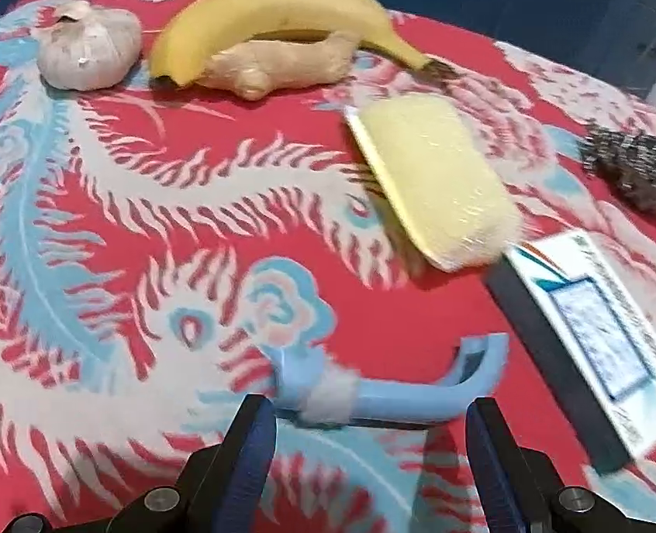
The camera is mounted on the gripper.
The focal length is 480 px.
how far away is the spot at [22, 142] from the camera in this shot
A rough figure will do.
7 in
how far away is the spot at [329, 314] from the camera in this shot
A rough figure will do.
6 in
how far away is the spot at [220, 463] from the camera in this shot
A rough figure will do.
3 in
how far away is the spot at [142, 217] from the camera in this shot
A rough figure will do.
7 in
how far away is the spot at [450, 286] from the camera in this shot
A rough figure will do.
7 in
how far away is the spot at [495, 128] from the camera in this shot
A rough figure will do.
10 in
